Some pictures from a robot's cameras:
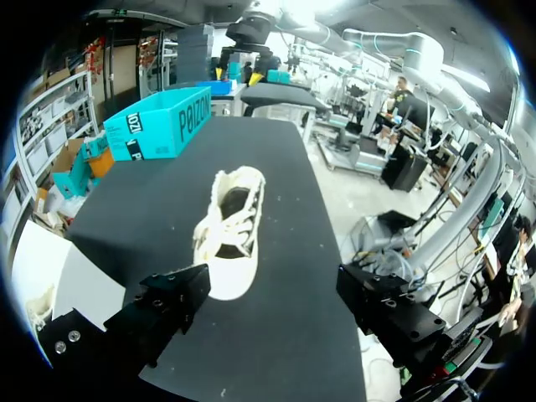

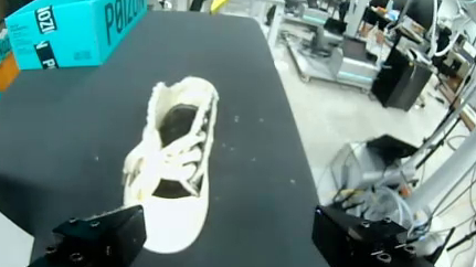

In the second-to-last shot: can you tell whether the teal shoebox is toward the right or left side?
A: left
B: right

A

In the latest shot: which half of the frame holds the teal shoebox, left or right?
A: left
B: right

A

